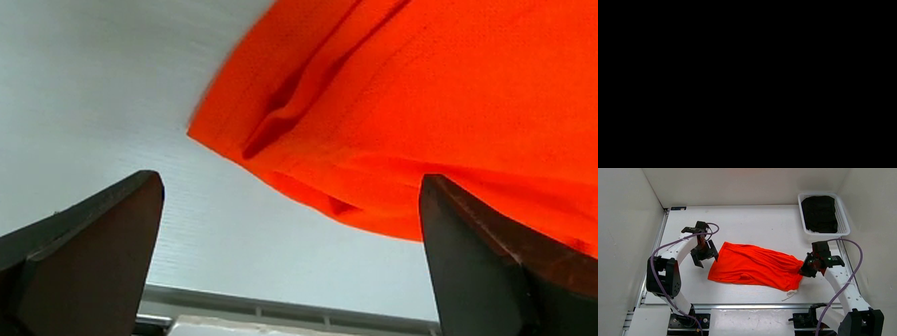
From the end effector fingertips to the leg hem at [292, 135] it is 0.073 m.
